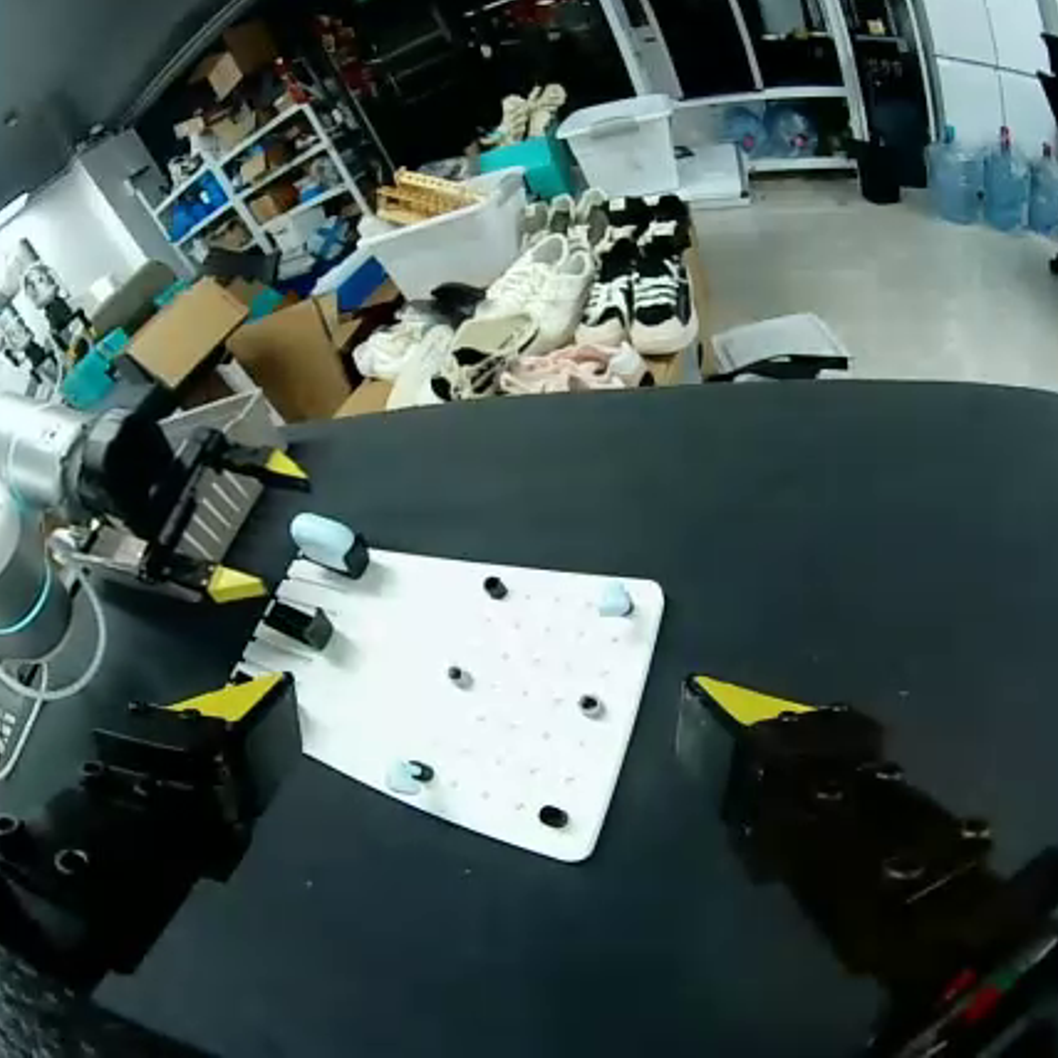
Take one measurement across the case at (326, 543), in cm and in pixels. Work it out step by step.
Actual size ≈ 5.8 cm
Edge pixels: (291, 529), (367, 559)
Size in the image = sqrt((367 - 291)^2 + (559 - 529)^2) = 82 px
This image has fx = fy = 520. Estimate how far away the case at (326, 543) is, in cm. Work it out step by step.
Distance = focal length * actual size / size in the image = 520 * 5.8 / 82 = 36.8 cm
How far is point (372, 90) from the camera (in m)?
2.82
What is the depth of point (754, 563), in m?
0.27
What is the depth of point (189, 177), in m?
3.27
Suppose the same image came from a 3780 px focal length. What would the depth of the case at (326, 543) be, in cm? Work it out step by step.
Distance = focal length * actual size / size in the image = 3780 * 5.8 / 82 = 267.4 cm
